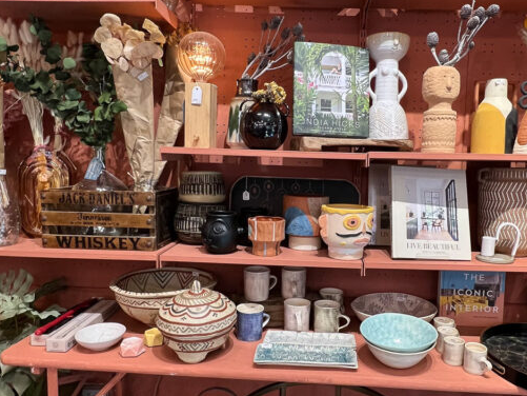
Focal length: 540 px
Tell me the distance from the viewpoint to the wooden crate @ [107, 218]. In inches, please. Depth: 53.2 inches.
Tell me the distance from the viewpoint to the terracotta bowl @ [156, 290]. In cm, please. I'd say 150.7 centimetres.
